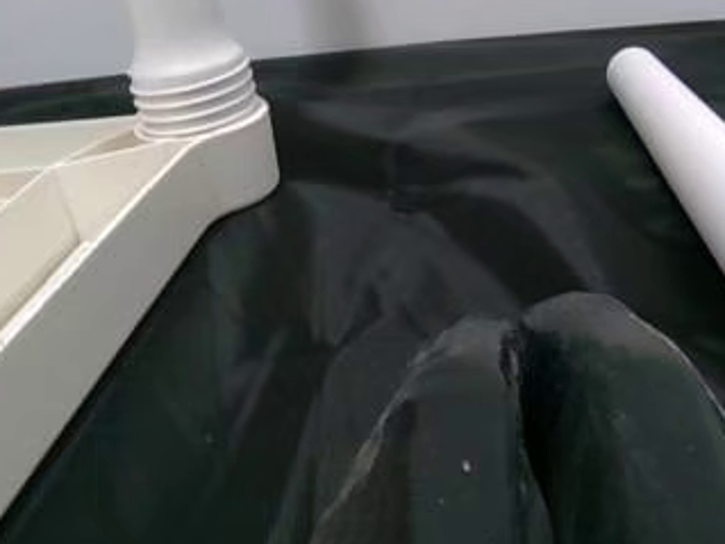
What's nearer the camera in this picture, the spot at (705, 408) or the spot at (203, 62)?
the spot at (705, 408)

